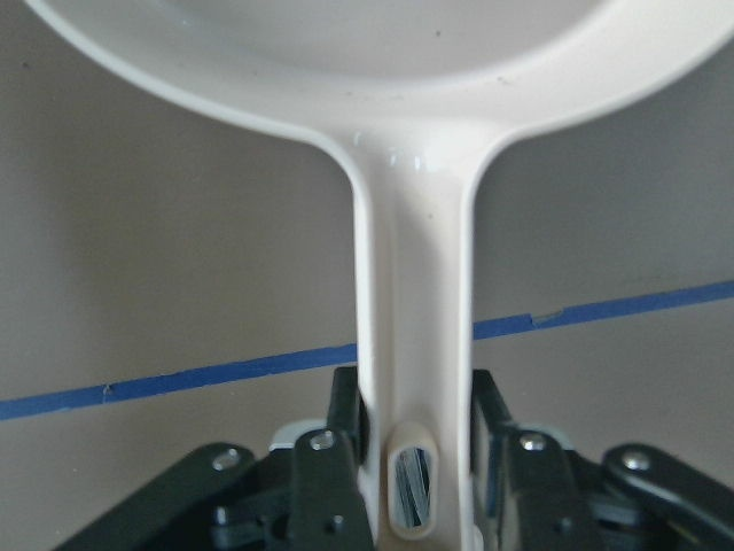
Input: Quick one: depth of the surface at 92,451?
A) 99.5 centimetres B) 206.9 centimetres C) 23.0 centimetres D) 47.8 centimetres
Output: C
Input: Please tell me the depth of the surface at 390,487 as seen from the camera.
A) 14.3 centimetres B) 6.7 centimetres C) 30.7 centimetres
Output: A
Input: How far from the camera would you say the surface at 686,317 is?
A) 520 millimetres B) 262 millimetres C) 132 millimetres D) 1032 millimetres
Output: B
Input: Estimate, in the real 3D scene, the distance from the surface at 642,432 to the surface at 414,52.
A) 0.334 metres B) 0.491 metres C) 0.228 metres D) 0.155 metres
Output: C
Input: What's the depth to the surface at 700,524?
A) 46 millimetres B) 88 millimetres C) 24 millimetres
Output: B
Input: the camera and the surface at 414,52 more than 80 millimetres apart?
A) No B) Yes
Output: B
